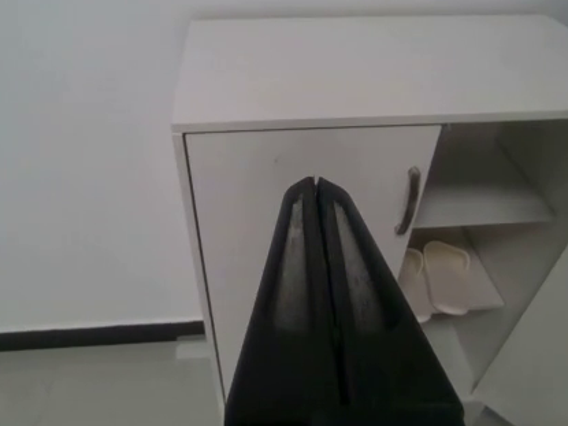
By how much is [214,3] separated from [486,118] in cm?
35.1

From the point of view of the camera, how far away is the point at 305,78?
42.2cm

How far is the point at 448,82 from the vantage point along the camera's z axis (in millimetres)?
426

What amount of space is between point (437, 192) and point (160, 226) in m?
0.458

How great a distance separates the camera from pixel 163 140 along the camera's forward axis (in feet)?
2.184

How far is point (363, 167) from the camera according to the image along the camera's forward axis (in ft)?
1.348

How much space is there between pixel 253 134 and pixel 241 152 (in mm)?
20

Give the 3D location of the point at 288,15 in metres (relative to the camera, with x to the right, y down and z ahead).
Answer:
(0.005, -0.248, 0.566)

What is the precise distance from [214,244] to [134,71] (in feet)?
0.956

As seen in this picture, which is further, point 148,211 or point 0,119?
point 148,211

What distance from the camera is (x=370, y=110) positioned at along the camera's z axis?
379 millimetres

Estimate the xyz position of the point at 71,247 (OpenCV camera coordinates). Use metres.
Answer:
(-0.377, 0.060, 0.795)

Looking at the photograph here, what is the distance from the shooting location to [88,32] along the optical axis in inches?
21.86

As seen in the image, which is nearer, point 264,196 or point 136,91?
point 264,196

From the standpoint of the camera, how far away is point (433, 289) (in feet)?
2.398

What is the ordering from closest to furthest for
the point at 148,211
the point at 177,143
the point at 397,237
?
the point at 177,143, the point at 397,237, the point at 148,211

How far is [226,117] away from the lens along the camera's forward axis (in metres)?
0.364

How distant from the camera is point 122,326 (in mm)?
958

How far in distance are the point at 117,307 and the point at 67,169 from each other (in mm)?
354

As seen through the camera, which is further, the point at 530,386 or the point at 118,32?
the point at 530,386

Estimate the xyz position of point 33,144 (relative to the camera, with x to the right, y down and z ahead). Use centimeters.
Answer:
(-36.6, -10.0, 65.0)

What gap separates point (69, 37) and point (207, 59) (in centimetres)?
22.8

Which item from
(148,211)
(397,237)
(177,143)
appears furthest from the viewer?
(148,211)
